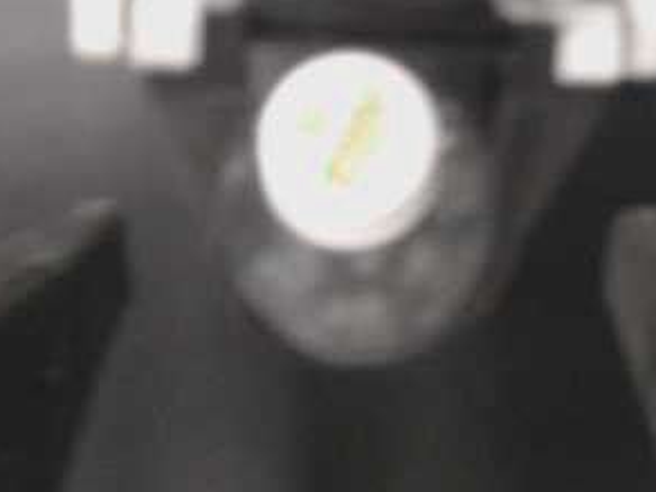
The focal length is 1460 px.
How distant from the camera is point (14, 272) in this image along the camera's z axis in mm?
126

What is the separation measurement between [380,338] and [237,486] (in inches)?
5.18

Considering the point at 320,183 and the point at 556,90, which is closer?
the point at 320,183

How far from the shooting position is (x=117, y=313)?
0.15 metres

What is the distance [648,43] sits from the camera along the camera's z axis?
14.72 inches

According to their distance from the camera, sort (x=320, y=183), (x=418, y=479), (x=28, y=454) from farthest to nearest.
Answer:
(x=418, y=479) → (x=320, y=183) → (x=28, y=454)

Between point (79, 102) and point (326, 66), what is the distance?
22.2 centimetres

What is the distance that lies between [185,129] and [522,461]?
155 mm

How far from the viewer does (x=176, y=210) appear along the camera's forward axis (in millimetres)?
464

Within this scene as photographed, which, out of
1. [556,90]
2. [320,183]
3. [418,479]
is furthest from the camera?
[418,479]

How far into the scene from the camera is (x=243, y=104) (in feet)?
1.20

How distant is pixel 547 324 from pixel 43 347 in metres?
0.34

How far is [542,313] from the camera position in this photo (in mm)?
452

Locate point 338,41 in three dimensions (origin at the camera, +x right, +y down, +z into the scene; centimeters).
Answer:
(0.3, -5.3, 37.5)

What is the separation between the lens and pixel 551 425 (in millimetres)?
447

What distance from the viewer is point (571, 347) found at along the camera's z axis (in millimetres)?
450

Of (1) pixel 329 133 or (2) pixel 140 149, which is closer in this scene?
(1) pixel 329 133

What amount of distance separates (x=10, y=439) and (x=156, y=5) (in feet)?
0.81

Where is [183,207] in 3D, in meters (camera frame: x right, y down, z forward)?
(-0.046, -0.012, 0.464)

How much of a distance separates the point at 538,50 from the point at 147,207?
0.495 feet

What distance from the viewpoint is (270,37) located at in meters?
0.37

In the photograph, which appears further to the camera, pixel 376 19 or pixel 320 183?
pixel 376 19

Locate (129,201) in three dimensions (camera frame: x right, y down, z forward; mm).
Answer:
(-63, -14, 466)
